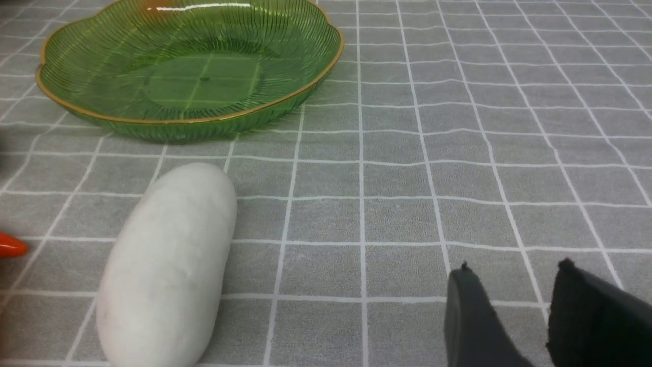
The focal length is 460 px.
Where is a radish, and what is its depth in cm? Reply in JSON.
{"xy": [159, 292], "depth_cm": 19.5}
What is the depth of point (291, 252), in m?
0.27
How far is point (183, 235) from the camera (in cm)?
21.9
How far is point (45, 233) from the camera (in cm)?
28.2
